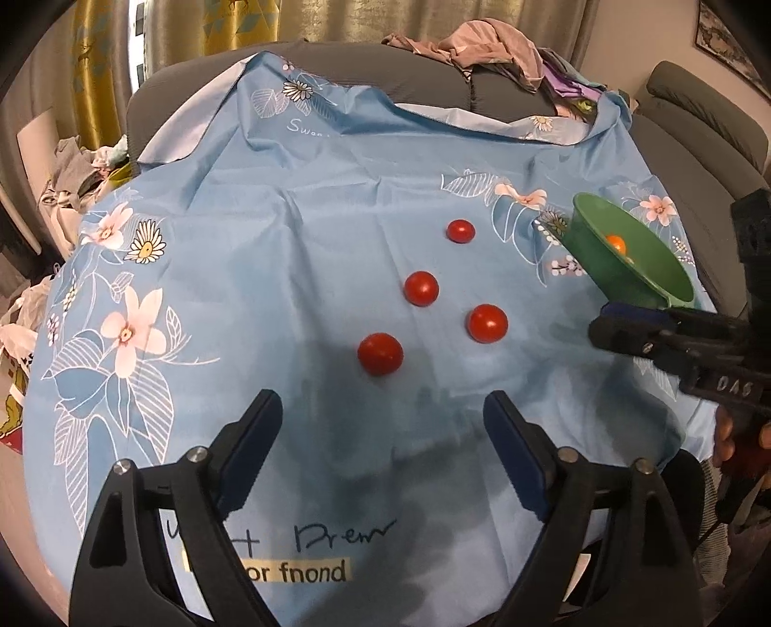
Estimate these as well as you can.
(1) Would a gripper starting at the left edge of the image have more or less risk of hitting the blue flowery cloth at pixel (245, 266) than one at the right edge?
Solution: More.
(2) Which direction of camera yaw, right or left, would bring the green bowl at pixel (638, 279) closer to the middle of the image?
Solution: Right.
